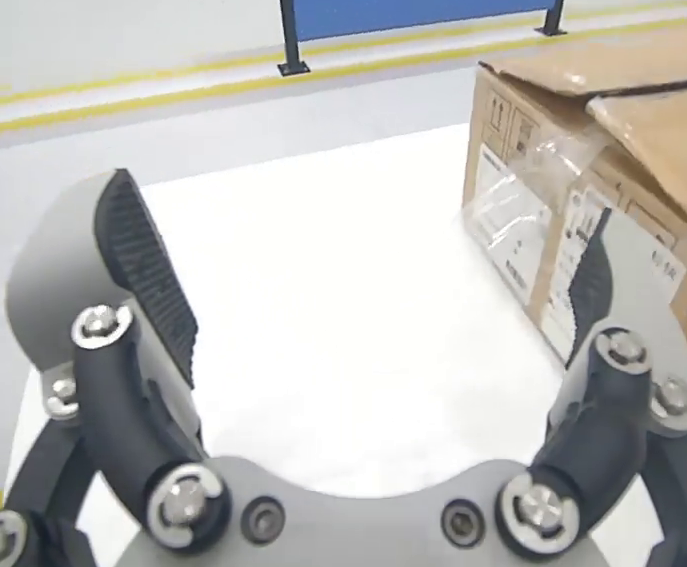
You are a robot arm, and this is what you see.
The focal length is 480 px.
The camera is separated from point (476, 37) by 2.29 m.
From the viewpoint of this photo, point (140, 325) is 0.09 m away.
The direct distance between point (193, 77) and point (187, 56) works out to 0.10 m.
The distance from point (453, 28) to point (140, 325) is 2.61 m.
